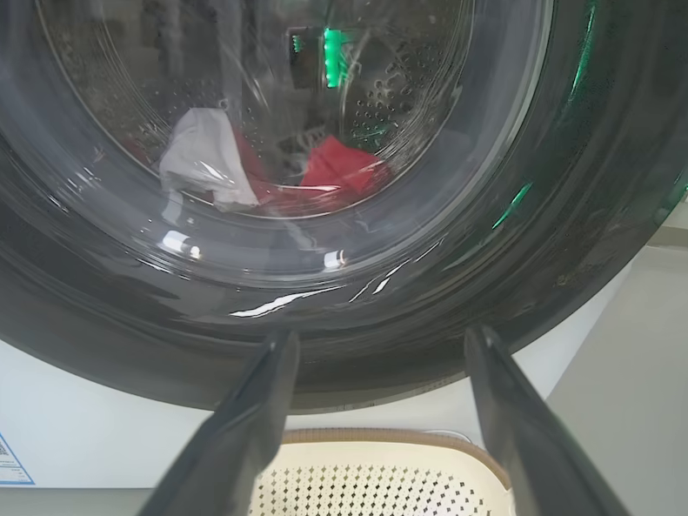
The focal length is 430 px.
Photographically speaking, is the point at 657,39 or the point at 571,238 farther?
the point at 571,238

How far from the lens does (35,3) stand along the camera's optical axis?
294 mm

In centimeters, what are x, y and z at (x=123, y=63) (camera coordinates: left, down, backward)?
(16.1, -14.3, -33.5)

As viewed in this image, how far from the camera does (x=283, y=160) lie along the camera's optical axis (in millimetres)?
370

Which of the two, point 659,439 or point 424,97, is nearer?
point 424,97

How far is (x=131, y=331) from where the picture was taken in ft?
0.966

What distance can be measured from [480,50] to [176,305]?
26.3cm

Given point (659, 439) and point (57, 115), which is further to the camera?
point (659, 439)

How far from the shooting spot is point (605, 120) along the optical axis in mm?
227

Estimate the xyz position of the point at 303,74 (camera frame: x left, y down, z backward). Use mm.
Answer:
(29, -137, -336)

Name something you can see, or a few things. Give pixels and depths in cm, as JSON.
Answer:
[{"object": "washing machine", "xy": [86, 428], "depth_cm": 40.2}]

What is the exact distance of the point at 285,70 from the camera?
0.337 m

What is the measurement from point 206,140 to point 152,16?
94mm

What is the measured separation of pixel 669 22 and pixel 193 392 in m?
0.368

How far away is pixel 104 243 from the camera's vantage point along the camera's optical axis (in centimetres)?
29.4

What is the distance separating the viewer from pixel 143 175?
0.369 meters

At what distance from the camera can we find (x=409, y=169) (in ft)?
1.106

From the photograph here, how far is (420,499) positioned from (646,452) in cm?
43.0
